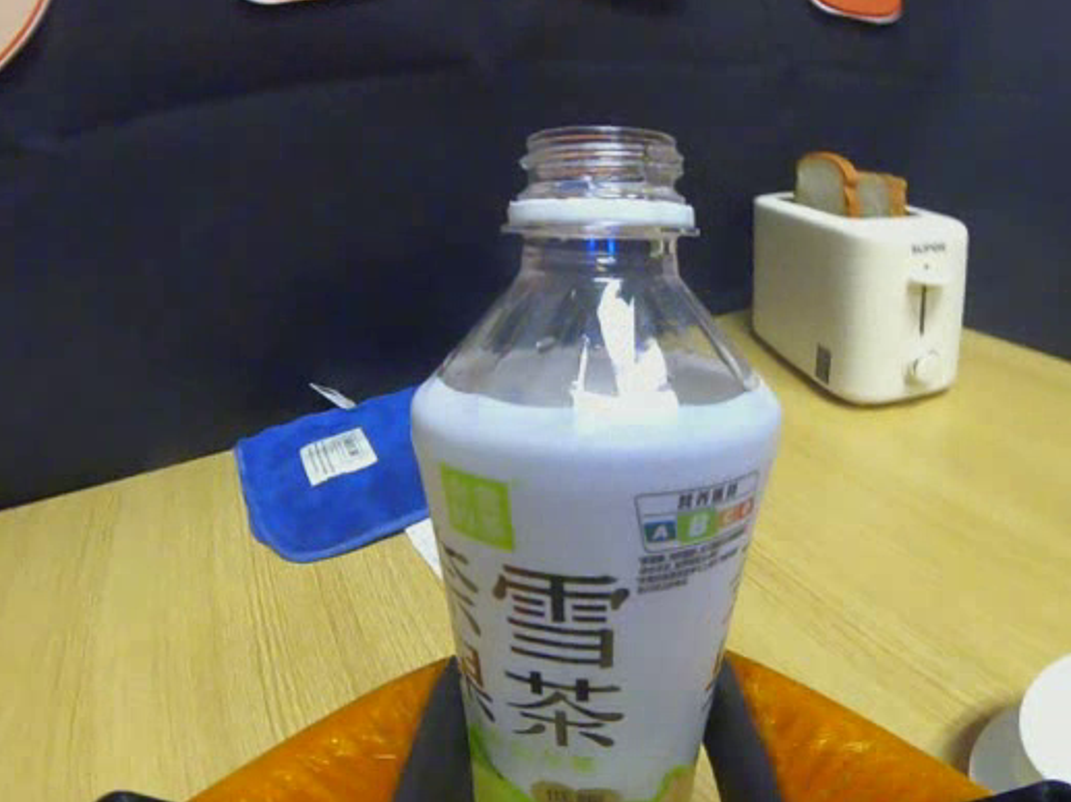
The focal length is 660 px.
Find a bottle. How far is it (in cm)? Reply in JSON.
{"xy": [595, 541], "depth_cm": 8.6}
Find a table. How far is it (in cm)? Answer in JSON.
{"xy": [81, 666], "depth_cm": 28.1}
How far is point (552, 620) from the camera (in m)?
0.09
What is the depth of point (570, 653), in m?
0.09
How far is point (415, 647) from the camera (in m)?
0.32
